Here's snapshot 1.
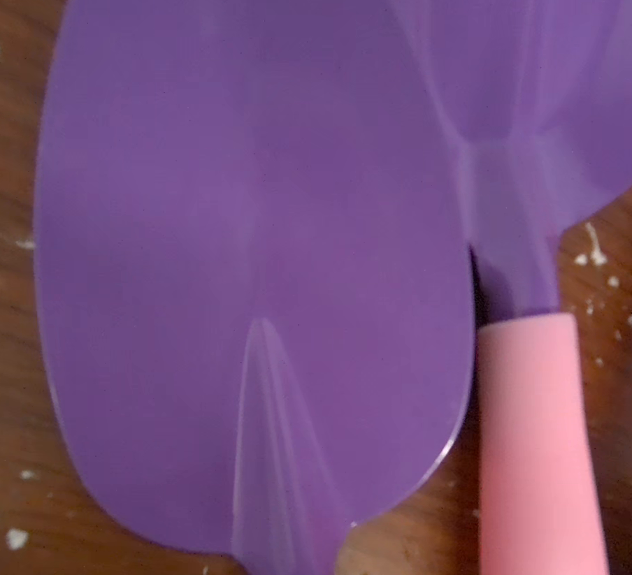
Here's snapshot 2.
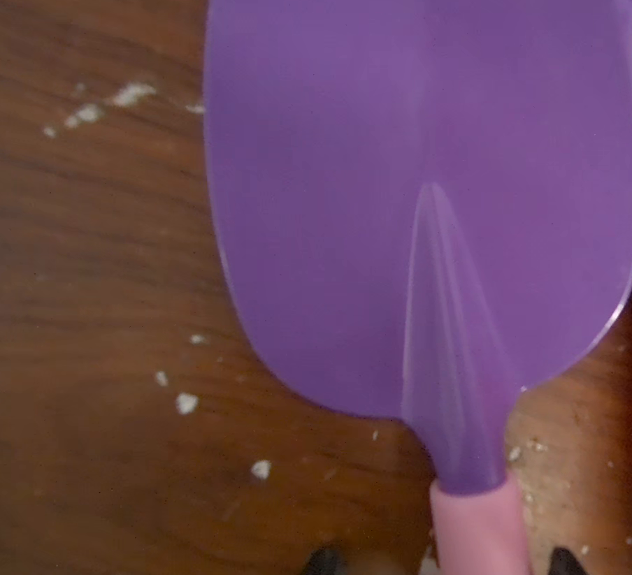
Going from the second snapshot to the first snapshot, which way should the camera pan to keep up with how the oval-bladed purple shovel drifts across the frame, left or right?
Left.
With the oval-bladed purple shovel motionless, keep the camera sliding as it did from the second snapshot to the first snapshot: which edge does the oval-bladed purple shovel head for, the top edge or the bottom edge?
The bottom edge.
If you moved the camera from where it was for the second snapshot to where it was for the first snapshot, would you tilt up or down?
Up.
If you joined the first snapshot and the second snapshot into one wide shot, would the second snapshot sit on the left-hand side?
Yes.
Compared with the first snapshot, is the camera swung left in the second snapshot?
Yes.
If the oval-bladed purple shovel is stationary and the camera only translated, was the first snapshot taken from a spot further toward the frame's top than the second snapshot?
Yes.
